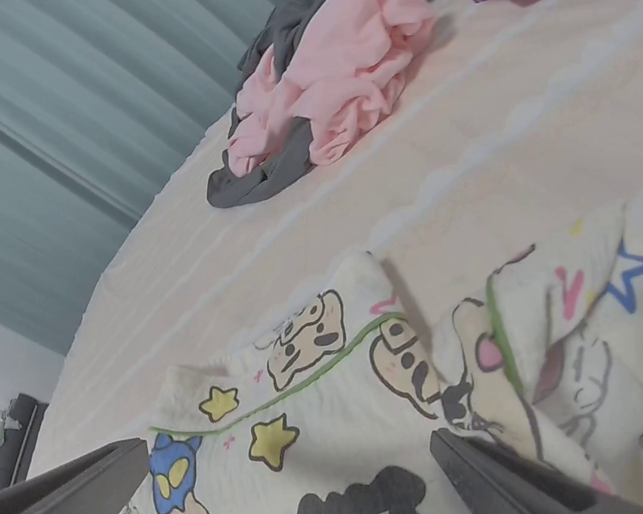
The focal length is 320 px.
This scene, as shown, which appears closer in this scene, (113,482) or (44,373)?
(113,482)

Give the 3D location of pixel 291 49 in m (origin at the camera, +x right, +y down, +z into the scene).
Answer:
(-0.023, -0.186, 0.256)

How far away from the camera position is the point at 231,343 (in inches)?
7.65

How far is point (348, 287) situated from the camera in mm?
125

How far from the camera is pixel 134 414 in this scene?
240 millimetres

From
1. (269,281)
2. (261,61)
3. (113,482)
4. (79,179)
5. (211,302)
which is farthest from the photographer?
(79,179)

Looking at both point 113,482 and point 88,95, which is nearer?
point 113,482

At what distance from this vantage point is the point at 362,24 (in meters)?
0.211

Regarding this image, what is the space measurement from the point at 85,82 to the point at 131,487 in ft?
5.550

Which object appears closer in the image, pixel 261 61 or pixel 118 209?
pixel 261 61

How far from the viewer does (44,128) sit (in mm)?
1136

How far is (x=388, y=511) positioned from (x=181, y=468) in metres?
0.101

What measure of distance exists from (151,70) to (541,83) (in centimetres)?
153.5

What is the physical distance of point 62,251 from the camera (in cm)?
149.2

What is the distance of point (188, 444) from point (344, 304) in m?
0.105

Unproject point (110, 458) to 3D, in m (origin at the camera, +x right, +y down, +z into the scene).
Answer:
(-0.056, 0.054, 0.062)

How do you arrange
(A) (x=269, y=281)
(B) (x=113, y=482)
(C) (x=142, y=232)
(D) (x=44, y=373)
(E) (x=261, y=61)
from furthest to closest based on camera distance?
(D) (x=44, y=373)
(C) (x=142, y=232)
(E) (x=261, y=61)
(A) (x=269, y=281)
(B) (x=113, y=482)

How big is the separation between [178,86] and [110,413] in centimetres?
141.0

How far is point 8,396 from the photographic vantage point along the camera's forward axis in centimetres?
147.5

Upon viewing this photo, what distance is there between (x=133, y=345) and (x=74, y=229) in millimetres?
1608

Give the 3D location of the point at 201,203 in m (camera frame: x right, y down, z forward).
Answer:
(-0.192, -0.090, 0.484)

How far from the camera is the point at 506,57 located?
16.7cm

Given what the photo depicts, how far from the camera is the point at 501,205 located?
0.121 meters
